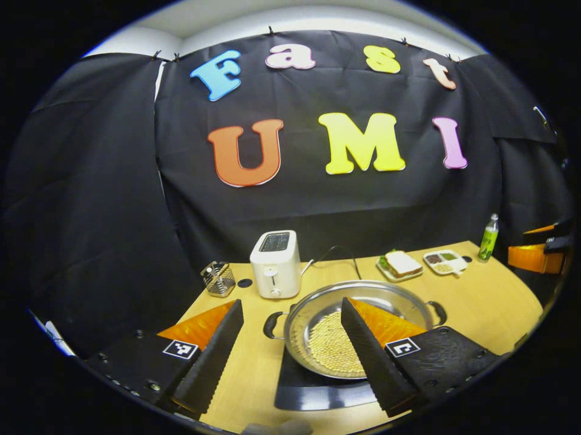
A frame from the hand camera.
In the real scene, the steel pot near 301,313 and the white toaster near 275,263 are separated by 0.174 metres, point to point.
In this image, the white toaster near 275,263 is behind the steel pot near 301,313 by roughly 0.146 metres.
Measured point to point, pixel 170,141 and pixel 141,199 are 0.308 metres apart.
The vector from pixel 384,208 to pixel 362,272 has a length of 0.302 metres.
